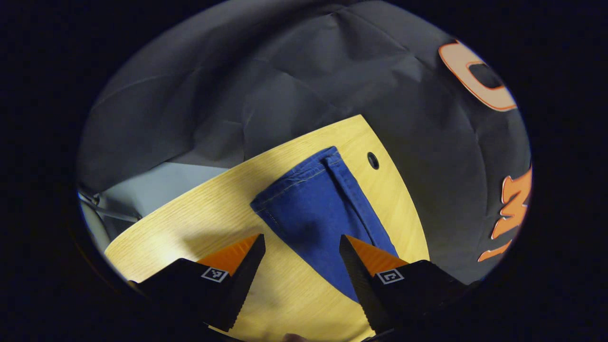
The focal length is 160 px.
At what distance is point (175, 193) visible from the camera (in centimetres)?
61.5

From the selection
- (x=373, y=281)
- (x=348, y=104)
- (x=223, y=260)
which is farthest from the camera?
(x=348, y=104)

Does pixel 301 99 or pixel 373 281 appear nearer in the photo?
pixel 373 281

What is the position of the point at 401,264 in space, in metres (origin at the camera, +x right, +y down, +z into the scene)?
(0.071, 0.076, 0.075)

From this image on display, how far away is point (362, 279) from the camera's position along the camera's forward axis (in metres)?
0.074

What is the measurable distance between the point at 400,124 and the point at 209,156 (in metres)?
0.816

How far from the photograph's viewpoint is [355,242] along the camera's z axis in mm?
123

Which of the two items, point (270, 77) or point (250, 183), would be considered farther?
point (270, 77)

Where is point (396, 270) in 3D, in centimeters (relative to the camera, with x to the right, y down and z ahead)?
(6.0, 7.1, 6.5)

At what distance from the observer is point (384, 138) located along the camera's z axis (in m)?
0.448

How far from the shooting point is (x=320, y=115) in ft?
1.563

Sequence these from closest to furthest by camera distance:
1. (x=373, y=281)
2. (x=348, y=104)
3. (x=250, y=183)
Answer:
(x=373, y=281) < (x=250, y=183) < (x=348, y=104)

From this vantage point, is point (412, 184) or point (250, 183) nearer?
point (250, 183)

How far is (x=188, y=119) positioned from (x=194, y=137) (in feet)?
0.410

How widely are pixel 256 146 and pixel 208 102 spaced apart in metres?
0.285

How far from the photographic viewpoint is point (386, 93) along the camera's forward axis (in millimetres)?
334

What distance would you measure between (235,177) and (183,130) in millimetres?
488

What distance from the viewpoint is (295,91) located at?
423mm

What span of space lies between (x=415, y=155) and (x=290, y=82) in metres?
0.484

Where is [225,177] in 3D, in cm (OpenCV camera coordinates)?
(-9.7, 0.5, 16.9)

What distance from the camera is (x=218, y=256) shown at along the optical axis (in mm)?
90

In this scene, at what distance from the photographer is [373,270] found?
0.252 ft

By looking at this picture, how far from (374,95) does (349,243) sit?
444 millimetres
